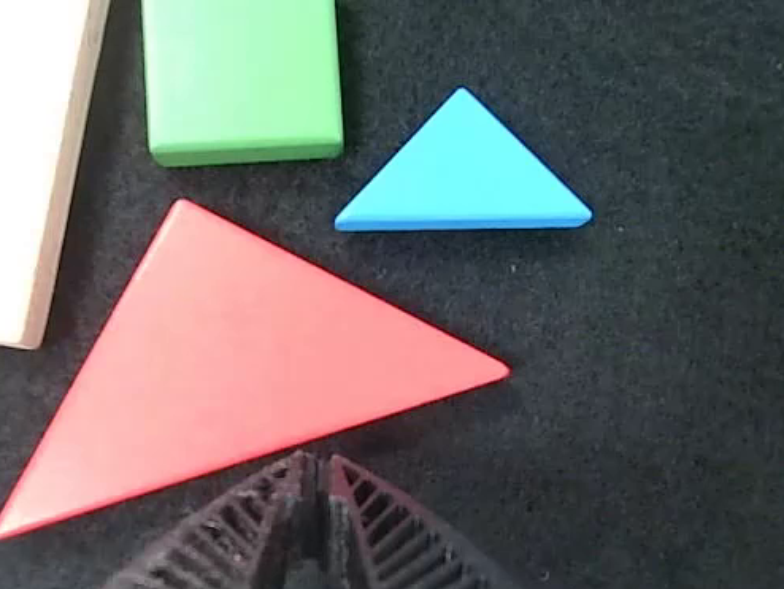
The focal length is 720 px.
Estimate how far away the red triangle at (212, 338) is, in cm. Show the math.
True size ≈ 4.7 cm
Endpoints: (171, 208), (251, 459)
Apparent size = √((251 - 171)² + (459 - 208)²) = 263 px
Distance from the camera = focal length · true size / apparent size = 720 · 4.7 / 263 = 12.9 cm
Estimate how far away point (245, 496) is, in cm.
11.2
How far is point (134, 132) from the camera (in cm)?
13.9
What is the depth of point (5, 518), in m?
0.13
